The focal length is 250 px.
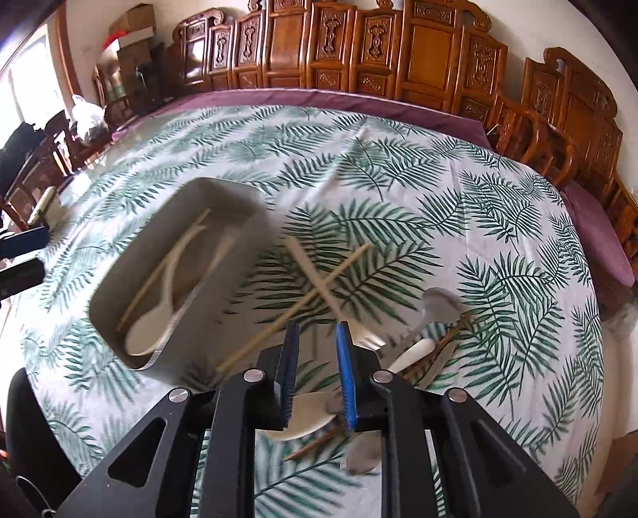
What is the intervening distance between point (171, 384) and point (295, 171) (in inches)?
12.34

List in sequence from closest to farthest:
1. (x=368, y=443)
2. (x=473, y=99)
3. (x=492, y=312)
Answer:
1. (x=368, y=443)
2. (x=492, y=312)
3. (x=473, y=99)

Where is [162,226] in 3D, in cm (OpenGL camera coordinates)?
(-17.8, 4.9, -23.9)

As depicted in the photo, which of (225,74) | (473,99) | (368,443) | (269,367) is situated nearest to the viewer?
(269,367)

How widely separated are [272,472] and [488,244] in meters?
0.339

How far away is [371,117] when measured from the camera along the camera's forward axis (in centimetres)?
46.1

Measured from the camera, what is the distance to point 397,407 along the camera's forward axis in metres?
0.063

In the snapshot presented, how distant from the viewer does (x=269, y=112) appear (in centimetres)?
50.0

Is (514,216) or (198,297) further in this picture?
(514,216)

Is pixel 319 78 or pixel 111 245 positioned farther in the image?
pixel 319 78

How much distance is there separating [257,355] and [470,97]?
1207 mm

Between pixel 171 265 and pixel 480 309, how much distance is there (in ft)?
1.056

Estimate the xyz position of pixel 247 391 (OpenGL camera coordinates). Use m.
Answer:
(-0.022, -0.039, -0.069)

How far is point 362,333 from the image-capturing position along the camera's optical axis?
20.3 cm

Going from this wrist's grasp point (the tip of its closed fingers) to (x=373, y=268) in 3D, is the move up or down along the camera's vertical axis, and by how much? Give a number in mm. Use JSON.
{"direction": "up", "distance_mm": 37}

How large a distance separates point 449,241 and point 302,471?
0.914 feet

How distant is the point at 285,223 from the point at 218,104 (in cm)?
108.5

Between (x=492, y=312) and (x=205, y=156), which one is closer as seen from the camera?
(x=492, y=312)

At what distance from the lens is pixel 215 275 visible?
0.613 ft

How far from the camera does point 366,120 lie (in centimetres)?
45.3

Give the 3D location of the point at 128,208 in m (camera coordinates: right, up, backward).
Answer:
(-0.328, 0.105, -0.324)

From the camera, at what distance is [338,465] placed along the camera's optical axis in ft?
0.469

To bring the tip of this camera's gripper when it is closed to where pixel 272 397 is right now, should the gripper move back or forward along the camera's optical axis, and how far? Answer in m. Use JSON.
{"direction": "back", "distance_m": 0.058}

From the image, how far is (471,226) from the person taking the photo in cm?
27.5

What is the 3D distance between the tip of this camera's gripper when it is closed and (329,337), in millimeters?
79

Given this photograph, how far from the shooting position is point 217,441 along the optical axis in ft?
0.158

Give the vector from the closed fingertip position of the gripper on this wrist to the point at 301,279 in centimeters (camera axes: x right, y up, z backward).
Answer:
(-1.6, 2.6, -10.8)
